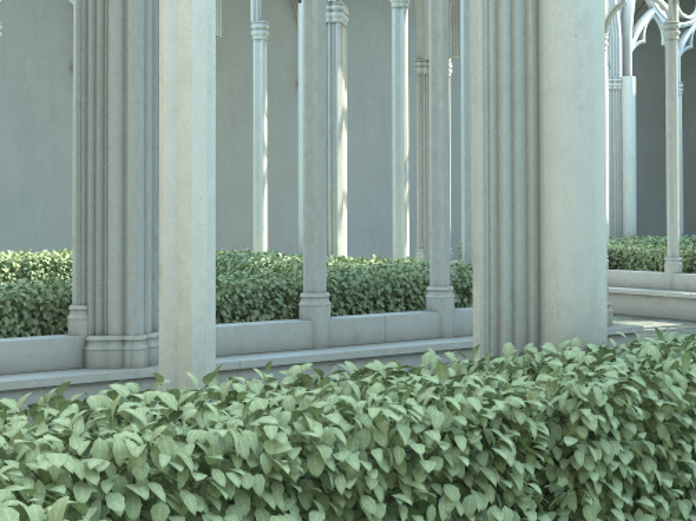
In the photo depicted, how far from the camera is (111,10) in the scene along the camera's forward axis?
8888 mm

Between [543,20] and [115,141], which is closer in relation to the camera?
[543,20]

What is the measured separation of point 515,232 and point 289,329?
498 centimetres

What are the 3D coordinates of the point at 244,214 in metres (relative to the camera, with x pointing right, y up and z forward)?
(-1.99, 0.89, 23.98)

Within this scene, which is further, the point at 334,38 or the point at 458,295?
the point at 334,38

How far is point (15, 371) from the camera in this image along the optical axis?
873 centimetres

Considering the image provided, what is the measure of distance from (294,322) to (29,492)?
7.20 metres

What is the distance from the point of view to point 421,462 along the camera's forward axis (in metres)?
3.57

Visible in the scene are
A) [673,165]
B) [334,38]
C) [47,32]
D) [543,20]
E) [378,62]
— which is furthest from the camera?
[378,62]

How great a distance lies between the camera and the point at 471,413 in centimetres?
378

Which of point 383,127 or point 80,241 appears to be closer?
point 80,241

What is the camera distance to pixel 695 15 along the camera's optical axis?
24760mm

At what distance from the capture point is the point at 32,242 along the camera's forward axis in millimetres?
21768

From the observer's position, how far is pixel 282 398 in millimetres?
3932

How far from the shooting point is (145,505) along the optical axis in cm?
329

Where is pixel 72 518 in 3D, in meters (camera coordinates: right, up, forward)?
(-0.67, -0.63, 3.10)

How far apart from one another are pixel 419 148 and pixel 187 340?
1694cm

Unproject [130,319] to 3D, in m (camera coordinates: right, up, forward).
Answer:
(-1.54, -0.42, 8.95)

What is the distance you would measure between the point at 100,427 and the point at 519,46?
2.55 m

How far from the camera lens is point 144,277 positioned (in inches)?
357

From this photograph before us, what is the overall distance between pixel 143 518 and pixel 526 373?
1744 millimetres

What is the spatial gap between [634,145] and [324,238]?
14.7 metres

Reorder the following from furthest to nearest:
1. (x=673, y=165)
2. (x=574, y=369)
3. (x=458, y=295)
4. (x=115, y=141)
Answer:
(x=673, y=165) > (x=458, y=295) > (x=115, y=141) > (x=574, y=369)
